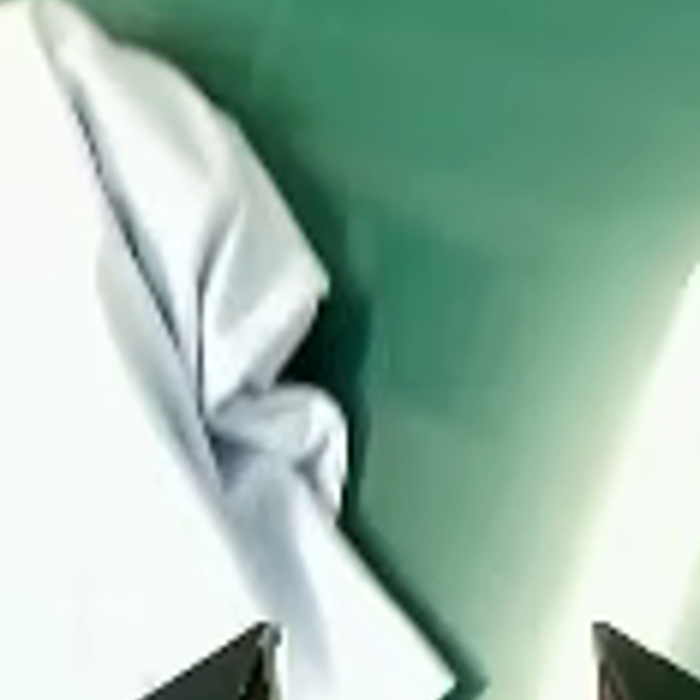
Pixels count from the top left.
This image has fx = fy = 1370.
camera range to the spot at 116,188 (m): 0.463
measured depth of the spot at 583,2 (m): 0.453
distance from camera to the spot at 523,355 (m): 0.450
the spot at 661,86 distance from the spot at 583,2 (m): 0.041
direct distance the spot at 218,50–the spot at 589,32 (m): 0.149
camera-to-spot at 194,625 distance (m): 0.452
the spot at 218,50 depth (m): 0.530
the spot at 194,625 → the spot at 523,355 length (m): 0.141
